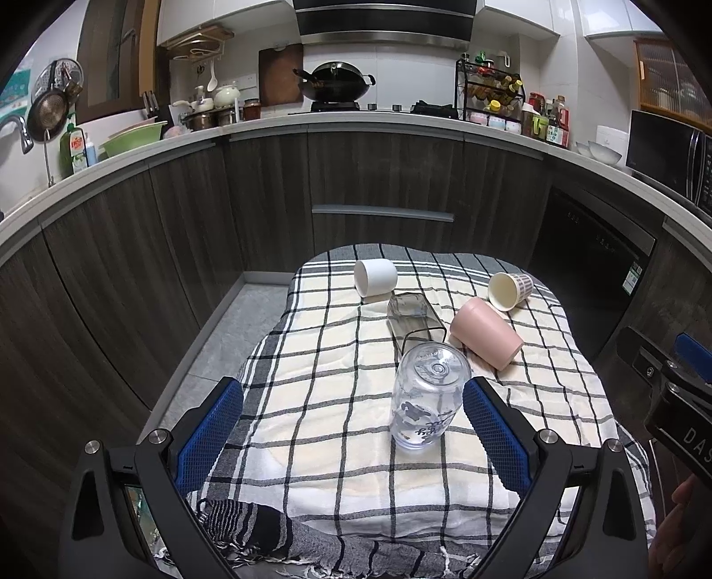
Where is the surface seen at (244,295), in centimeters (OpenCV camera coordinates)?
(-55.5, -2.9, 133.0)

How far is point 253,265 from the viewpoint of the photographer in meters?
1.318

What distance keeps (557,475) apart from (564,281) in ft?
3.447

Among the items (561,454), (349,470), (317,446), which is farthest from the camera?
(317,446)

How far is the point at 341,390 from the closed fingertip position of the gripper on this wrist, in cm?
23.7

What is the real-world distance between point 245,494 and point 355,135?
1.075 metres

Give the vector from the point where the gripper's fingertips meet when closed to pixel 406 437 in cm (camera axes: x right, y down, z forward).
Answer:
(5.7, 10.9, 13.0)

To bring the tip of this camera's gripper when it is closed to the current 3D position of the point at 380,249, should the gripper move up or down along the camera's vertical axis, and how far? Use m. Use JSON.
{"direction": "up", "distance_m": 0.165}

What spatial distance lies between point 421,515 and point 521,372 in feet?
0.878

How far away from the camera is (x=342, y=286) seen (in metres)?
0.544

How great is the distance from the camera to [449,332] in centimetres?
43.8

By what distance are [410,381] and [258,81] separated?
1.772 meters

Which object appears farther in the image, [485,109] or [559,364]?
[485,109]

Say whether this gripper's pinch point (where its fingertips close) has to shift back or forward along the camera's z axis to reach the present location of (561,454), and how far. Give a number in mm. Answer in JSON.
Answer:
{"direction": "back", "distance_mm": 77}

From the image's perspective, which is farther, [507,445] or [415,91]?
[415,91]

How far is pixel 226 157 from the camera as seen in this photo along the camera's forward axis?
0.975 metres

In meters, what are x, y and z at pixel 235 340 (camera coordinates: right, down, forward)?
(-0.503, 0.168, 1.085)

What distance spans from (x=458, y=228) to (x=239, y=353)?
1.048 metres

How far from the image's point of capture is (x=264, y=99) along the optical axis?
123.2 centimetres

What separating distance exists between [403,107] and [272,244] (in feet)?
3.466

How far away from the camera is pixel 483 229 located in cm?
105.2

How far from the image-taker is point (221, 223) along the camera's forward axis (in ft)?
3.506

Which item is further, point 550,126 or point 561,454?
point 550,126

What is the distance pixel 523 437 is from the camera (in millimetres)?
65

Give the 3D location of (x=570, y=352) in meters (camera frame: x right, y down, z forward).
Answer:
(0.406, 0.094, 0.385)

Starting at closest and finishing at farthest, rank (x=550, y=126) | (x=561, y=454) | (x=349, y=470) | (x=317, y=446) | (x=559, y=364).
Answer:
(x=561, y=454) < (x=349, y=470) < (x=317, y=446) < (x=559, y=364) < (x=550, y=126)

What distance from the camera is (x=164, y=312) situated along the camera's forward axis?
0.759m
